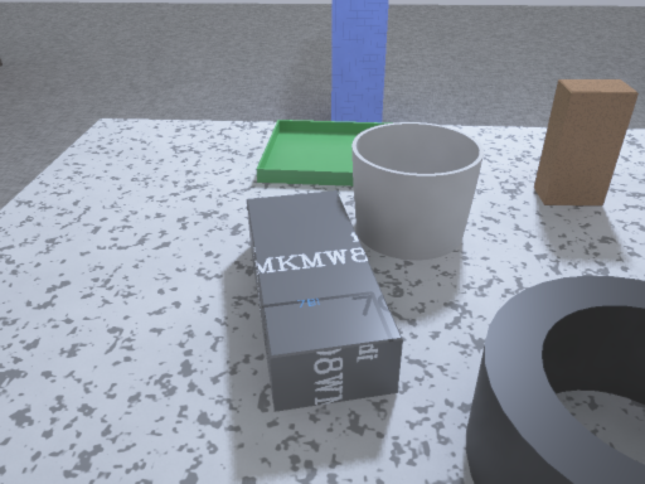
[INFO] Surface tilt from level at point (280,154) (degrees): 0
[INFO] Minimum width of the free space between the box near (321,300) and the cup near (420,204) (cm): 1.0
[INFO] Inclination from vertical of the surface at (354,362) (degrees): 0
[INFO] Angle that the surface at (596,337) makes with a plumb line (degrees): 0
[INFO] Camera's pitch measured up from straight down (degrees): 56
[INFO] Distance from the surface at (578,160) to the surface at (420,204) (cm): 12.9
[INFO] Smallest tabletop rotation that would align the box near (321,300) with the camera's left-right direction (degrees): 79
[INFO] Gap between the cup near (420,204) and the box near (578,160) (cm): 6.2
